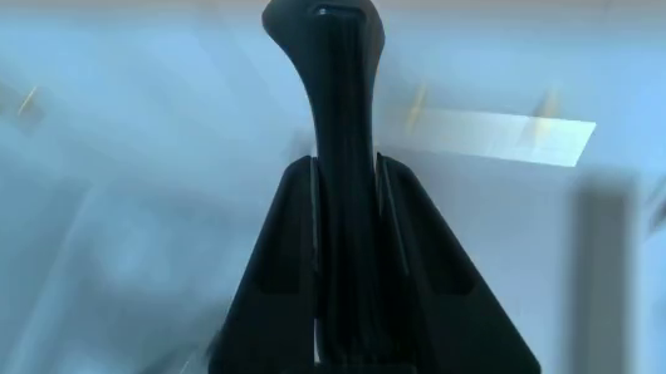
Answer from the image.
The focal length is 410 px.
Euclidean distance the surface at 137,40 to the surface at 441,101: 27 cm
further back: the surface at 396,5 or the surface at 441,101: the surface at 441,101
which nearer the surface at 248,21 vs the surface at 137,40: the surface at 248,21
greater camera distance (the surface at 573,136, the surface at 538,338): the surface at 538,338
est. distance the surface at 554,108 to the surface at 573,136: 5 cm
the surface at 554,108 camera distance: 33 cm
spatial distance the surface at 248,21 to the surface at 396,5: 11 cm
